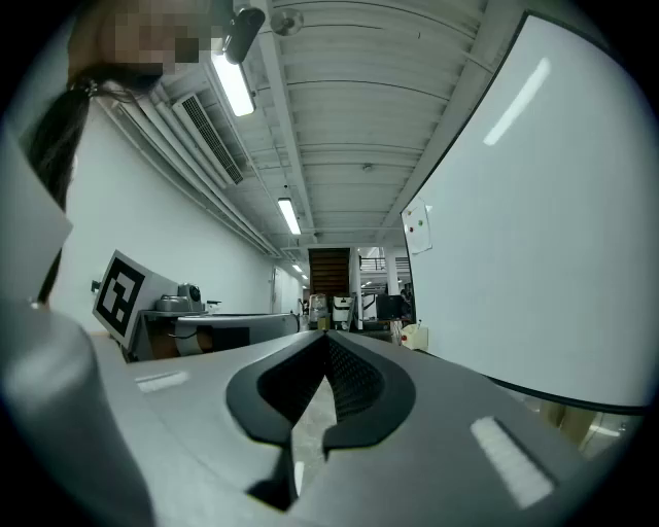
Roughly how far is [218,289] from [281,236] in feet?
5.551

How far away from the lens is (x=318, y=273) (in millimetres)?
4259

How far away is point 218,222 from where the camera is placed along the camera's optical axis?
2102mm

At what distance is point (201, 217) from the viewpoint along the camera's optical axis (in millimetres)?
1747

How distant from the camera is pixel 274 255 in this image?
369.9 cm

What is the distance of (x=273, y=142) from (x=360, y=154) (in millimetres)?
910

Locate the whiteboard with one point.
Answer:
(534, 226)

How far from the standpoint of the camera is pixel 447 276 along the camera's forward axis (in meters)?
0.491

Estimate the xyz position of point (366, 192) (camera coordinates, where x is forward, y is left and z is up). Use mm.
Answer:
(2079, -507, 954)

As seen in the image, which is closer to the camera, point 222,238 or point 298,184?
point 298,184

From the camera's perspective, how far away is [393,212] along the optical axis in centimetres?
238.0

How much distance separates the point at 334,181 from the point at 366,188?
0.456 metres

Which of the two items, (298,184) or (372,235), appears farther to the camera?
(372,235)

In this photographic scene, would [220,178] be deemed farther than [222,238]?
No

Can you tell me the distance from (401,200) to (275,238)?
263.1 cm

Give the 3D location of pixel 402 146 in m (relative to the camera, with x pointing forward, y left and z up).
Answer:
(1.317, -0.744, 1.177)

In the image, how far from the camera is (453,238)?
442 mm

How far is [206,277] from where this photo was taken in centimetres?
186.6
